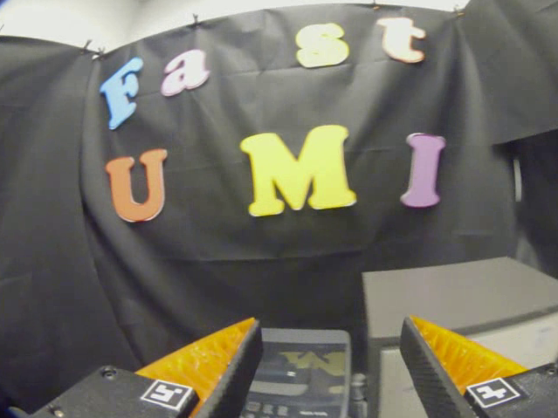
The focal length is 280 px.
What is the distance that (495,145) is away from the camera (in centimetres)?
76.9

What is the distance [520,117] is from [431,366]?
0.944 meters

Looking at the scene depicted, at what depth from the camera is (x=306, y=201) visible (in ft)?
3.048

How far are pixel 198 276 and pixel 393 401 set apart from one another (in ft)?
2.819

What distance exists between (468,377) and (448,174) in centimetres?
95.2

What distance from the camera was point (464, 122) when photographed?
0.810 meters

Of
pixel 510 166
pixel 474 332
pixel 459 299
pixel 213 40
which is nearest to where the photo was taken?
pixel 474 332

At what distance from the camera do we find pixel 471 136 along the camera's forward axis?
0.800 meters

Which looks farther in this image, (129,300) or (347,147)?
(129,300)

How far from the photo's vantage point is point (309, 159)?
0.919 m

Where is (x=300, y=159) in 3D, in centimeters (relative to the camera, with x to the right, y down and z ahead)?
(6.9, -19.0, 92.5)

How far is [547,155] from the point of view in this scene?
545 millimetres

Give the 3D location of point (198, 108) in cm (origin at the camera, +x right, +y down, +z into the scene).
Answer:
(-32.5, -43.6, 99.1)

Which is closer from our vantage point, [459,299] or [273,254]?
[459,299]

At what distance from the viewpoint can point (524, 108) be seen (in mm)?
554

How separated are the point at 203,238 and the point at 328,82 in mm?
790

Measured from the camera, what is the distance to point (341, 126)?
0.897 meters

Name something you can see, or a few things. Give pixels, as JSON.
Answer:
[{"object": "glossy lid", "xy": [306, 366]}]
